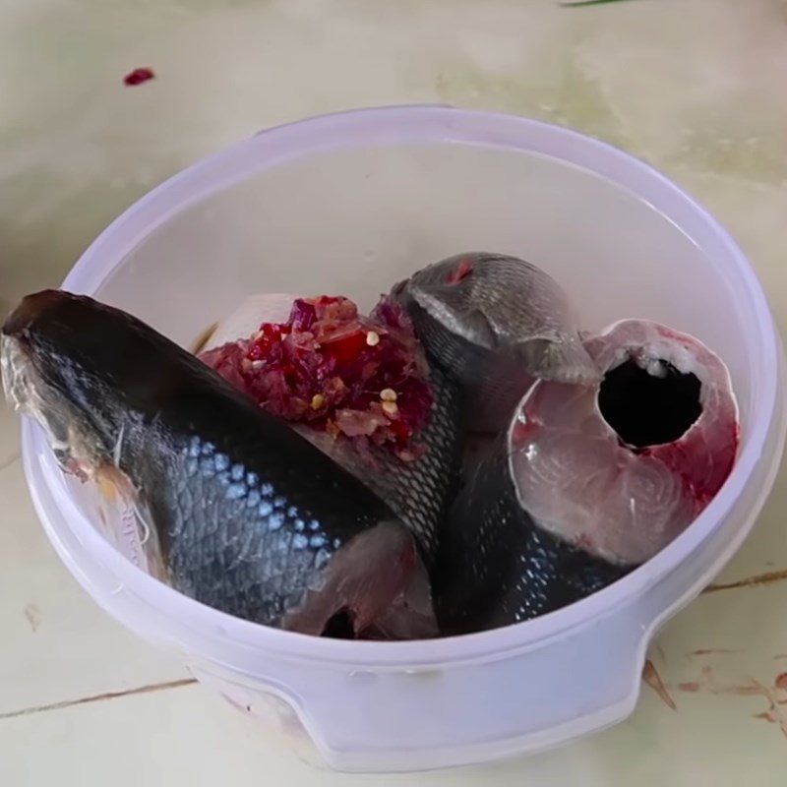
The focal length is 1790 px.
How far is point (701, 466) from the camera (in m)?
0.49
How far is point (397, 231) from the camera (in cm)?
61.2
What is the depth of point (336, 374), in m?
0.53
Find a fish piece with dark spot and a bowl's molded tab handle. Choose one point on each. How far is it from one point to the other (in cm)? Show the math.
Fish piece with dark spot: at (587, 479), depth ≈ 49.1 cm
Bowl's molded tab handle: at (476, 701), depth ≈ 46.4 cm
Gap in the image plane ≈ 6.4 cm
Depth gap = 49.1 − 46.4 = 2.7 cm
Distance = √(gap in the image plane² + depth gap²) = √(6.4² + 2.7²) = 6.9 cm
